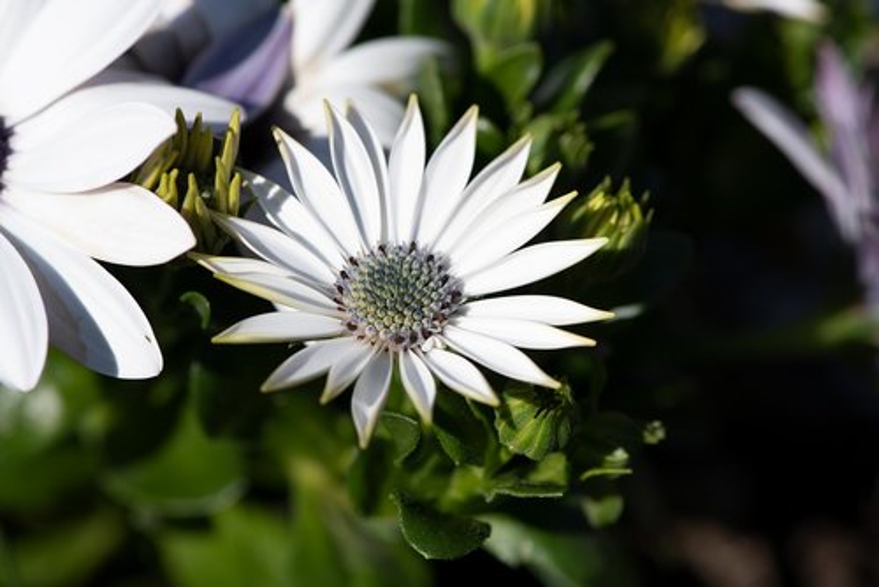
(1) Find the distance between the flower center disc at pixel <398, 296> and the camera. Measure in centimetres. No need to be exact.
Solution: The estimated depth of the flower center disc at pixel <398, 296> from the camera is 24 cm.
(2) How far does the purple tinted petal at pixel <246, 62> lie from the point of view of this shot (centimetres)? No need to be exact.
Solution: The camera depth at the purple tinted petal at pixel <246, 62> is 26 cm.
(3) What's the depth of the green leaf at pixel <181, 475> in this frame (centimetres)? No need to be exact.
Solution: In camera coordinates, the green leaf at pixel <181, 475> has a depth of 32 cm.
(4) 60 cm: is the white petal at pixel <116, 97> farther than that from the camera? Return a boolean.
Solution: False
